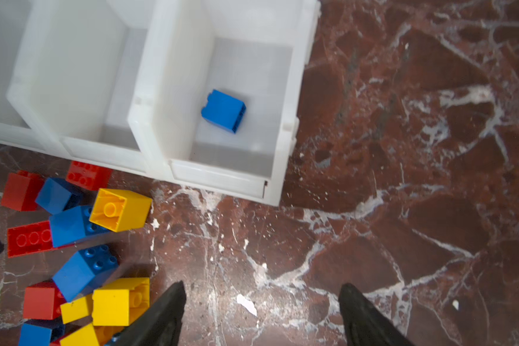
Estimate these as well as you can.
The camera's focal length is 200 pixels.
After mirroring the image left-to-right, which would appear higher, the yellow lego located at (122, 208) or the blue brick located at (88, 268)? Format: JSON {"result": "the yellow lego"}
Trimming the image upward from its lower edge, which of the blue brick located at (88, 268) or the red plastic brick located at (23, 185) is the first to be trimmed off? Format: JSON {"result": "the blue brick"}
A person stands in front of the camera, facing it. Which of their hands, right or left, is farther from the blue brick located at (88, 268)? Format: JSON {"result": "left"}
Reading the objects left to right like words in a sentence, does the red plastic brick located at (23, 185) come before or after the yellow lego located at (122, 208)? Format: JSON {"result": "before"}
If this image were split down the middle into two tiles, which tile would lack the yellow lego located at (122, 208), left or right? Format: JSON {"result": "right"}
